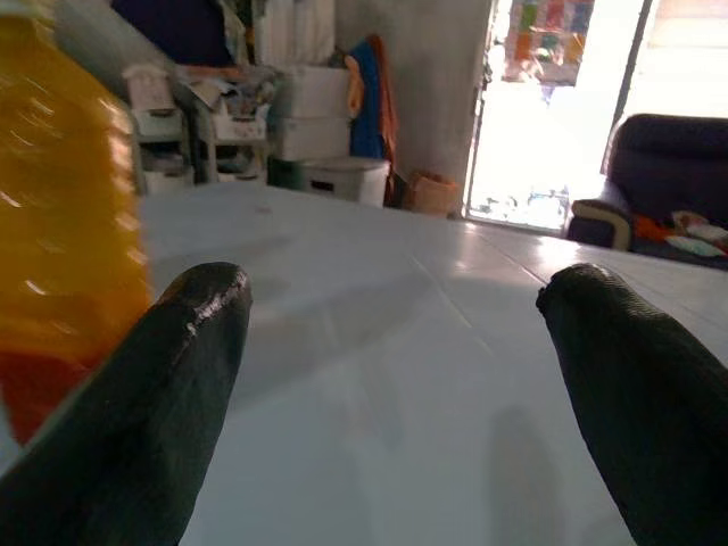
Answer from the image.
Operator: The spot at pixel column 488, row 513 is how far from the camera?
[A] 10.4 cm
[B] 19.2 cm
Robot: B
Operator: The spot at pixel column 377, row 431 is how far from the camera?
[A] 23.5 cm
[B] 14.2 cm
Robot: A
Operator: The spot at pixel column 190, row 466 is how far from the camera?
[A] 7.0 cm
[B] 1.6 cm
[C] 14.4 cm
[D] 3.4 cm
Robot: A
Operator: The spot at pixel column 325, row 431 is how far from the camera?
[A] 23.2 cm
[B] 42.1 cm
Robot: A
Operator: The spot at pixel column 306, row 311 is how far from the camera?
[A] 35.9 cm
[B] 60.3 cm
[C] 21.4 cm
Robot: A
